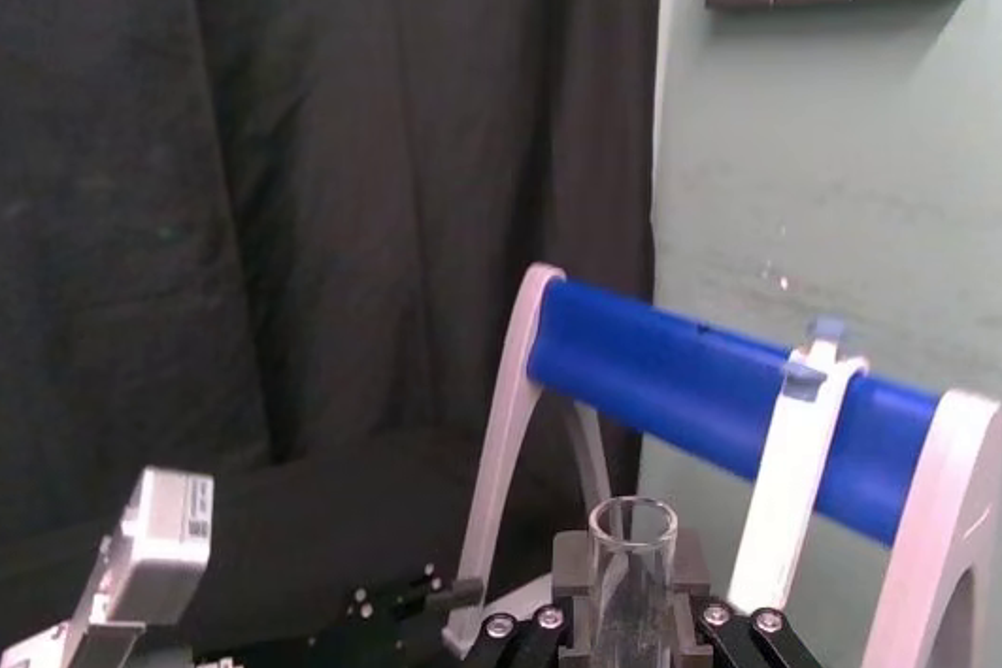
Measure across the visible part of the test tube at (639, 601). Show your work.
Actual size ~ 1.5 cm
Edge pixels: (591, 601), (670, 601)
Size in pixels = 670 - 591 = 79 px
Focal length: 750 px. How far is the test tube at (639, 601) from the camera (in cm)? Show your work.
Depth = focal length * actual size / size in pixels = 750 * 1.5 / 79 = 14.2 cm
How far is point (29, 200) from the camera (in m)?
0.58
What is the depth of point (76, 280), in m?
0.62
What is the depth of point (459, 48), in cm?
76.8
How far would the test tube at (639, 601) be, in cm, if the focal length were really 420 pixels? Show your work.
Depth = focal length * actual size / size in pixels = 420 * 1.5 / 79 = 8.0 cm
